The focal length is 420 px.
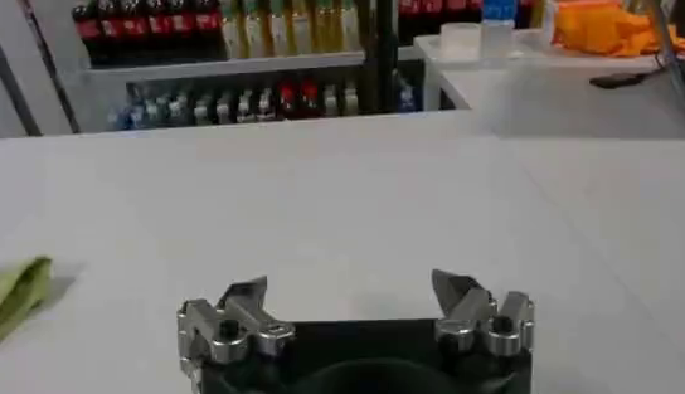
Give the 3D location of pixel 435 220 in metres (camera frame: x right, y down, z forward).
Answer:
(0.089, 0.023, 0.401)

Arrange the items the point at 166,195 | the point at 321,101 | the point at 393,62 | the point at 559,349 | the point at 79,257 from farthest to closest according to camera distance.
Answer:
the point at 321,101, the point at 393,62, the point at 166,195, the point at 79,257, the point at 559,349

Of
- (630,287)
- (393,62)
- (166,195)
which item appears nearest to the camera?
(630,287)

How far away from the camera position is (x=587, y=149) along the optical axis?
51.1 cm

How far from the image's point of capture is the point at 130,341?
295 mm

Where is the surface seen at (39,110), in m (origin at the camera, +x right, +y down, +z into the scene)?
(-1.442, -0.413, 1.963)

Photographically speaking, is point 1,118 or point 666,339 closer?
point 666,339

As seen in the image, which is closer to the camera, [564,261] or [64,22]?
[564,261]

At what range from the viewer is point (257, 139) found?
0.597 m

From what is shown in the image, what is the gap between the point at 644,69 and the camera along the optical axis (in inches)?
30.56

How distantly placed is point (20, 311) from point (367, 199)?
0.313m

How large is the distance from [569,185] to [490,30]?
1.598 ft

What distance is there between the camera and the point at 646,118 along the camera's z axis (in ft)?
1.909

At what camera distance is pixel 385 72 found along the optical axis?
123.6 centimetres

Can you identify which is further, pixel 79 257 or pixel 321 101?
pixel 321 101

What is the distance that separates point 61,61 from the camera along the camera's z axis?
128.1cm

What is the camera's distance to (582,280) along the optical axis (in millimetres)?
321

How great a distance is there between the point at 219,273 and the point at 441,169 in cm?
27.6

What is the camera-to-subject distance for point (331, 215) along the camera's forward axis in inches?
16.52

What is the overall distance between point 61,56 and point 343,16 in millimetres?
879

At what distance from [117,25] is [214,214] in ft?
3.654

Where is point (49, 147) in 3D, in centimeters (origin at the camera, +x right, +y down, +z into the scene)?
(-43.7, -7.3, 61.6)

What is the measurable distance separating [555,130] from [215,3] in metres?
1.084
